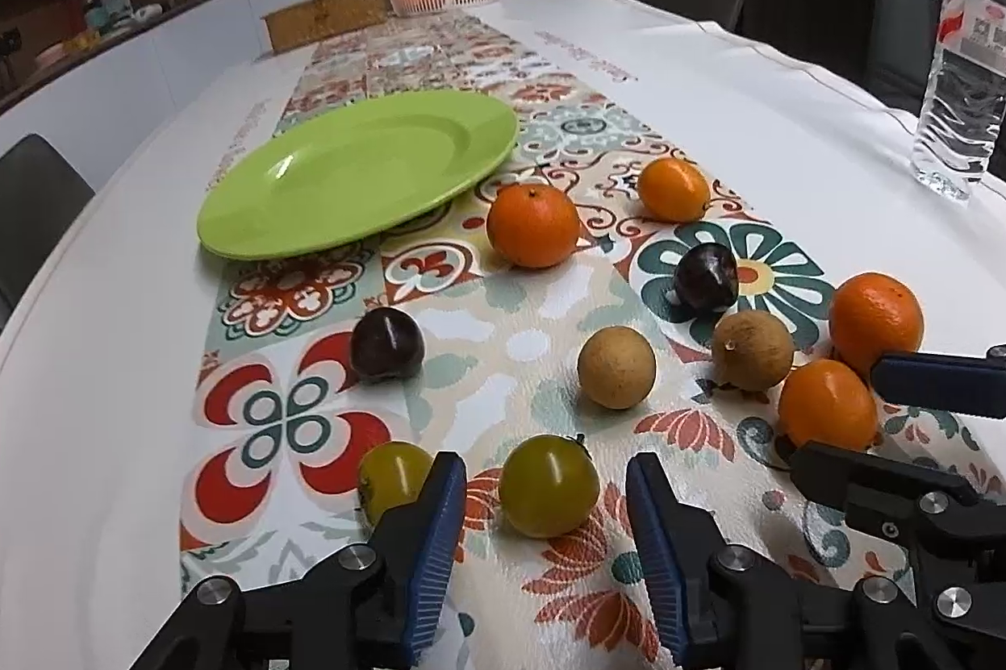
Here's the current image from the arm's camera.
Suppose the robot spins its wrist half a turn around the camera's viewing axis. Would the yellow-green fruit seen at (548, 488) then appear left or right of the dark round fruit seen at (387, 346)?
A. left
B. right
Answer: A
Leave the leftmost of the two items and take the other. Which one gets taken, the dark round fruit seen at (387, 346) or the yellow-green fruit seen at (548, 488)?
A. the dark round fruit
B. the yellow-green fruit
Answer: B
